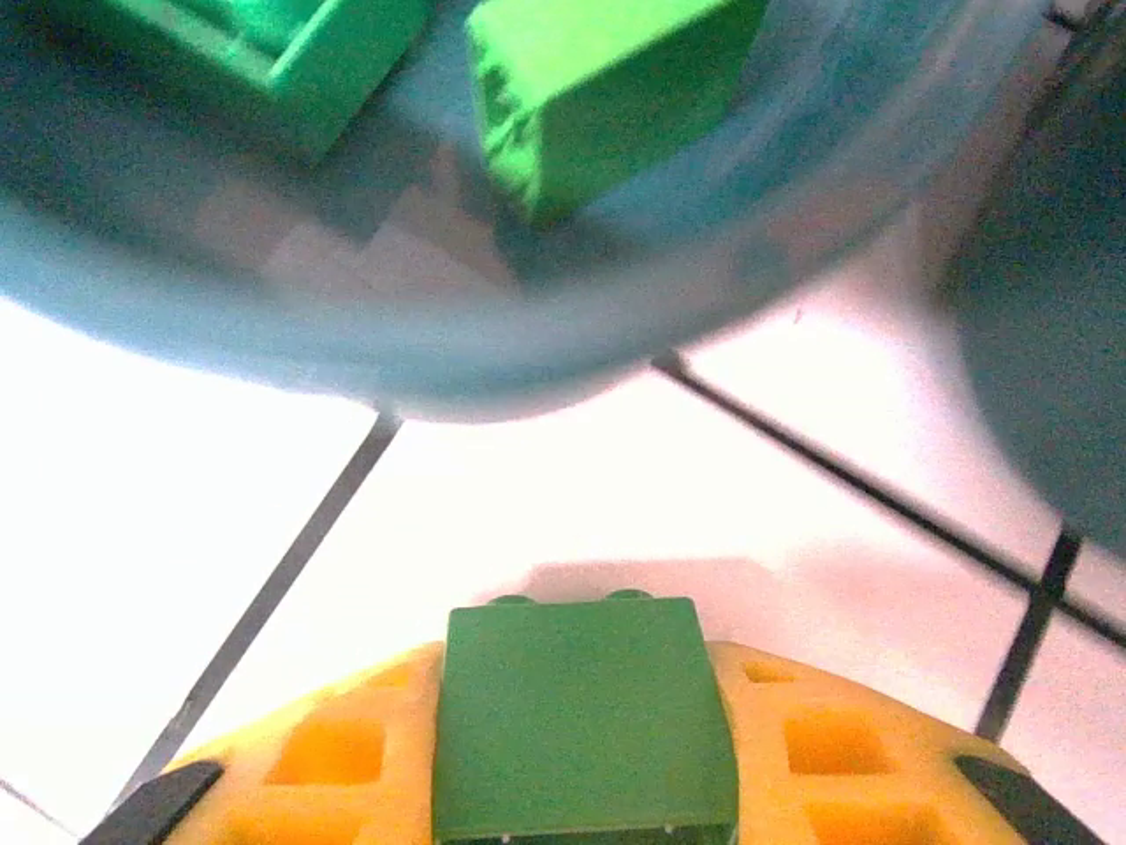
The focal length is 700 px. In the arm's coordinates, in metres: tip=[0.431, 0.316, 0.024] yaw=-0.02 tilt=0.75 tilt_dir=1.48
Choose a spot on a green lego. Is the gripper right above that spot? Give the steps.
Green lego: at (583, 740)
Spot straight below the gripper: (577, 686)
Offset right in the image ~ -0.001 m
Offset up in the image ~ -0.004 m
Image right, in the arm's axes = (cos(yaw), sin(yaw)) = (cos(-0.02), sin(-0.02)) = (1.000, -0.020)
Image up, in the arm's axes = (-sin(yaw), cos(yaw)) = (0.020, 1.000)
Move = offset right * image right + offset up * image up = -0.001 * (1.000, -0.020) + (-0.004) * (0.020, 1.000) = (-0.001, -0.004) m
Goal = tip + move = (0.431, 0.316) + (-0.001, -0.004) = (0.430, 0.312) m
Length of the move = sqrt((-0.001)**2 + (-0.004)**2) = 0.004 m
Lined up (within 0.02 m)? 0.004 < 0.02, so yes
